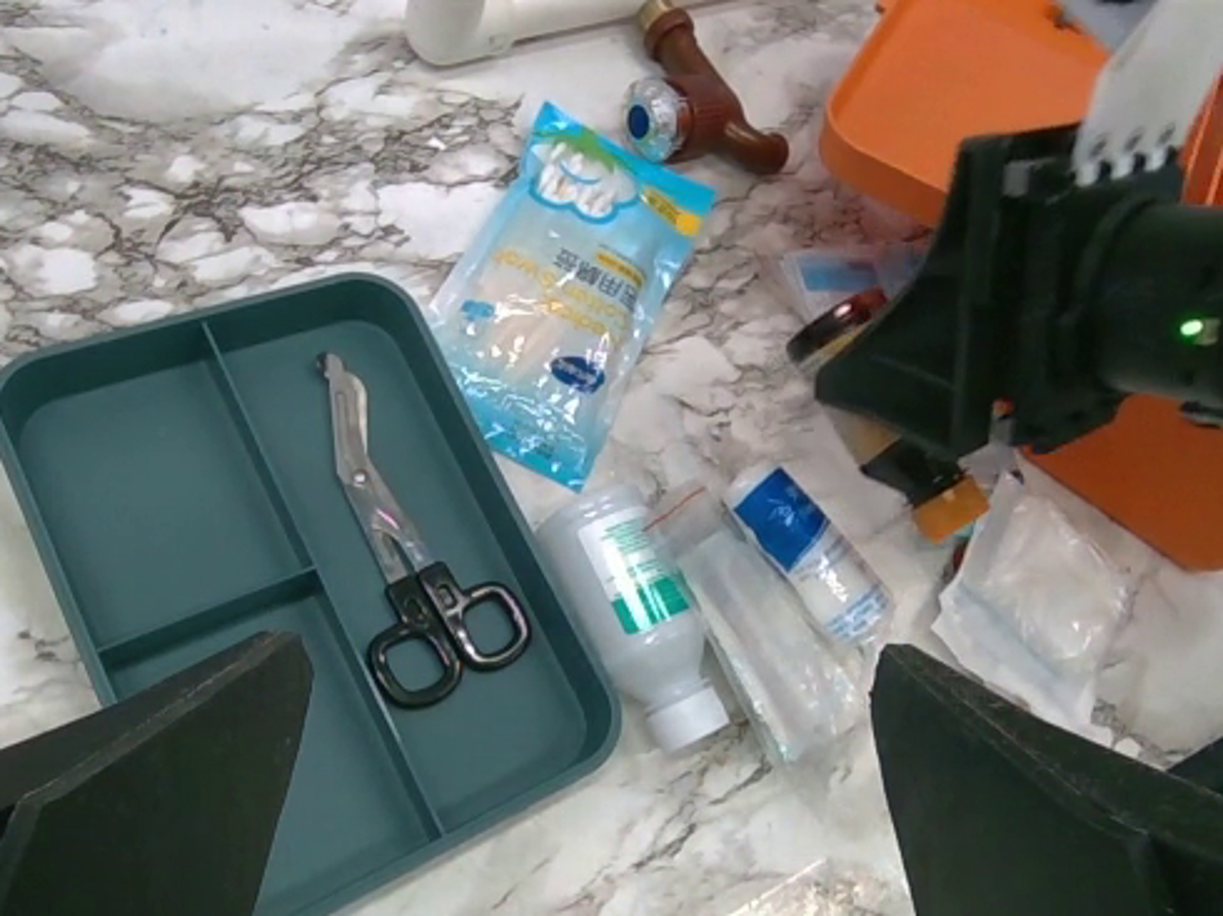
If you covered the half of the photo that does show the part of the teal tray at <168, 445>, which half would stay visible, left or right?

right

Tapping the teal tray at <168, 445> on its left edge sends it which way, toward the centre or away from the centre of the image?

toward the centre

